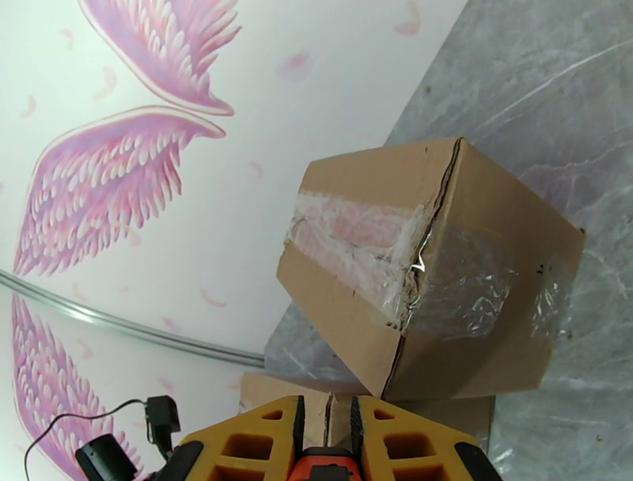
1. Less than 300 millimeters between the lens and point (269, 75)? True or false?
False
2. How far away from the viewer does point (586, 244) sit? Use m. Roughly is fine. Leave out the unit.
0.20
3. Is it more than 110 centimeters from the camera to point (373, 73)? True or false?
False
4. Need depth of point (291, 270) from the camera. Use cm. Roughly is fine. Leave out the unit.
31
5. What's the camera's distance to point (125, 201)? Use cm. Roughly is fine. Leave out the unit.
58
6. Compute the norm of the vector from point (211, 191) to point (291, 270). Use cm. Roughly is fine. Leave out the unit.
36
